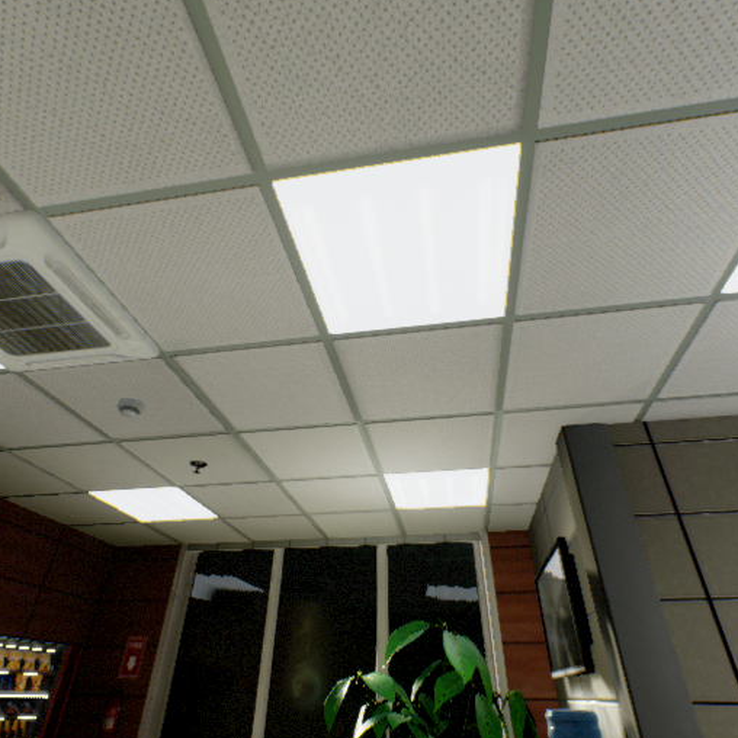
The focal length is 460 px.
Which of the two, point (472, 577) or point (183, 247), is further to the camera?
point (472, 577)

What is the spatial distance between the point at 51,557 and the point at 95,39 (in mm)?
5810

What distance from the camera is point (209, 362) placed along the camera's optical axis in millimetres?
2833

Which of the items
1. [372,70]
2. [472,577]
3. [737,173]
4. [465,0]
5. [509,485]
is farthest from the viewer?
[472,577]

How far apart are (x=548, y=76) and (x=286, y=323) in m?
1.60

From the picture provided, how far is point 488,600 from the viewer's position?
5.25 metres

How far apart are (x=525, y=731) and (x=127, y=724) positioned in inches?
170

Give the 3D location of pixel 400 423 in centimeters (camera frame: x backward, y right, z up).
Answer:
(-344, 23, -41)

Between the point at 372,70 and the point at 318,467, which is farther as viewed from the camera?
the point at 318,467

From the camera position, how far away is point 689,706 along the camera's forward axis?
2416mm

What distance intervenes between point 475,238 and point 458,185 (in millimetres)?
286

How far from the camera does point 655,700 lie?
2453 millimetres

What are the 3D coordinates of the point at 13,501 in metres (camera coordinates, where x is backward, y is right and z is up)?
(-4.94, -3.76, -1.41)

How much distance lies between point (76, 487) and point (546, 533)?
4641 mm

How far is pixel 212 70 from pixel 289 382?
1820 millimetres

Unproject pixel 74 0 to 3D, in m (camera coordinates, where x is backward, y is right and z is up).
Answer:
(-1.37, -0.85, 1.07)

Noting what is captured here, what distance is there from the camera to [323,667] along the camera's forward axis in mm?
5325

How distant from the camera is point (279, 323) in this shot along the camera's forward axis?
8.29 ft

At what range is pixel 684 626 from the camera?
264 cm

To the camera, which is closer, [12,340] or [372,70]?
[372,70]

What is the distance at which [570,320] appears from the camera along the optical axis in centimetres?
248

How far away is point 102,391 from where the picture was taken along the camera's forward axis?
3.12 metres

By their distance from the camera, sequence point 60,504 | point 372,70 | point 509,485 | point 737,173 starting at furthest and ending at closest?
point 60,504
point 509,485
point 737,173
point 372,70
